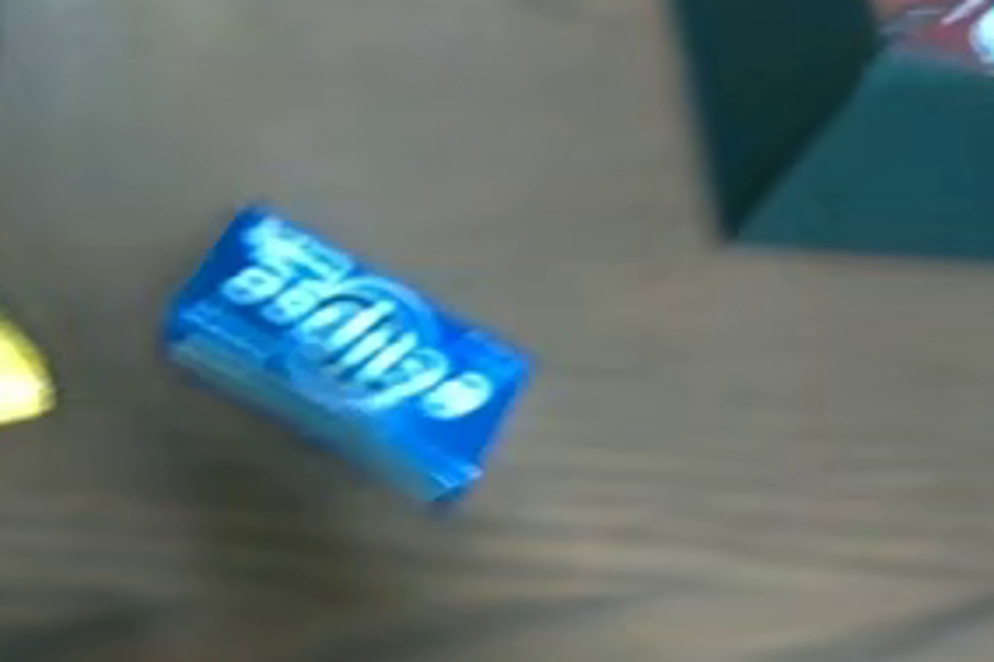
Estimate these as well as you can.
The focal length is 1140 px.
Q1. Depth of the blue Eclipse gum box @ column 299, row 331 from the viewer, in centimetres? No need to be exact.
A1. Approx. 25 cm

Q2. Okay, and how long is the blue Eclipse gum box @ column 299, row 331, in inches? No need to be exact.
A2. Approx. 3 in

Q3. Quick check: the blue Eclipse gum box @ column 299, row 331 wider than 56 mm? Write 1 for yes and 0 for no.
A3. 0

